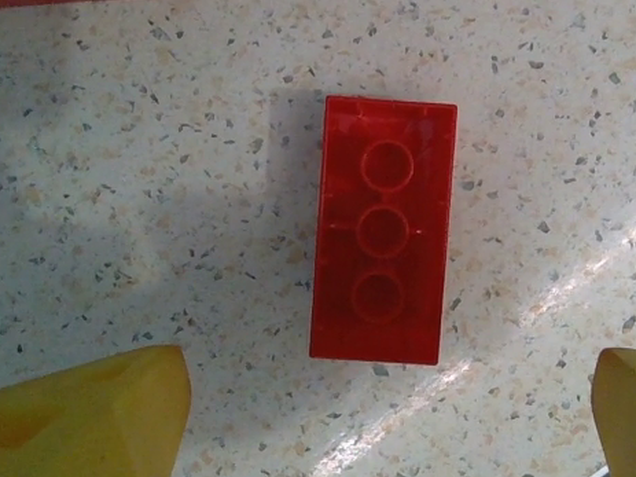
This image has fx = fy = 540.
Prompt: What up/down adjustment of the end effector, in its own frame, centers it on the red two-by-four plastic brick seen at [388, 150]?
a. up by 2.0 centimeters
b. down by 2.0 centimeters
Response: a.

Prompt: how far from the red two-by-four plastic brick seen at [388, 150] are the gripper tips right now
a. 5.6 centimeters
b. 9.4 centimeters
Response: a.

